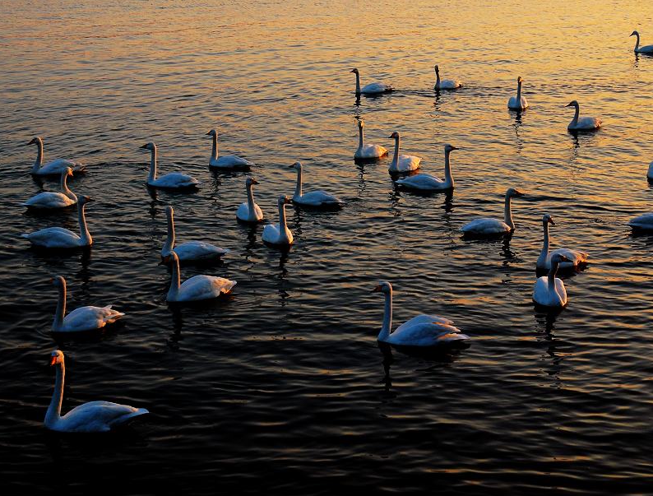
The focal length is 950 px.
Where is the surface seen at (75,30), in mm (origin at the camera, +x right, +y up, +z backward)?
(-15921, 13763, -60595)

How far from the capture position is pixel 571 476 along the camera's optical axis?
15470mm

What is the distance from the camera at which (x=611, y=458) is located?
16.0 metres

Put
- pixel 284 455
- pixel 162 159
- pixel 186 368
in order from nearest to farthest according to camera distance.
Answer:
pixel 284 455, pixel 186 368, pixel 162 159

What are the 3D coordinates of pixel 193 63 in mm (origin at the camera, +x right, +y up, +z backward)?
(-7340, 10184, -52719)

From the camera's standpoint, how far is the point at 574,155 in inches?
1403

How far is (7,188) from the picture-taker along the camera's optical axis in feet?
106

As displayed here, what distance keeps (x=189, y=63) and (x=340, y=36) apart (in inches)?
470

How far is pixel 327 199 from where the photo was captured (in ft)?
97.3

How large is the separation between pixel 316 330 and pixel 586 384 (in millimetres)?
6007

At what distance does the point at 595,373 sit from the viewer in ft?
62.3

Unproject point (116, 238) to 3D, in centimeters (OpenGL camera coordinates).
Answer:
(-600, 26, -2732)

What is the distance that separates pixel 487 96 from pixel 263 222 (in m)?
20.8

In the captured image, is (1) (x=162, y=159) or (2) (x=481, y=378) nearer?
(2) (x=481, y=378)

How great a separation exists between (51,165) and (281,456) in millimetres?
20166

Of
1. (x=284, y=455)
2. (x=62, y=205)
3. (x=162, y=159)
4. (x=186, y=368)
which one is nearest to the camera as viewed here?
(x=284, y=455)

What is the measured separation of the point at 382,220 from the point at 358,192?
3.35 m

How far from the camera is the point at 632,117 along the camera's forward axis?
135ft

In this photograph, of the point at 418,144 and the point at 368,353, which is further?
the point at 418,144

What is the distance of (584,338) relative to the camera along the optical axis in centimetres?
2054

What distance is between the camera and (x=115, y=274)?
2469 centimetres

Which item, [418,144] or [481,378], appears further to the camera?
[418,144]

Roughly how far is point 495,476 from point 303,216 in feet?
49.3
